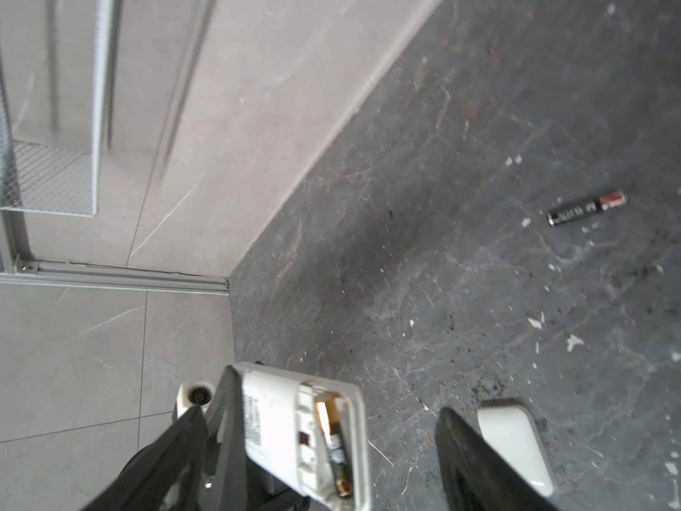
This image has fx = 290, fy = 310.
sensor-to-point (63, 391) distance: 0.499 m
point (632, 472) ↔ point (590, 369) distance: 0.055 m
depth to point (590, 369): 0.207 m
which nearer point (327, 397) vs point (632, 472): point (327, 397)
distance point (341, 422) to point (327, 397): 0.012 m
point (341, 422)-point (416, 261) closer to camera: point (341, 422)
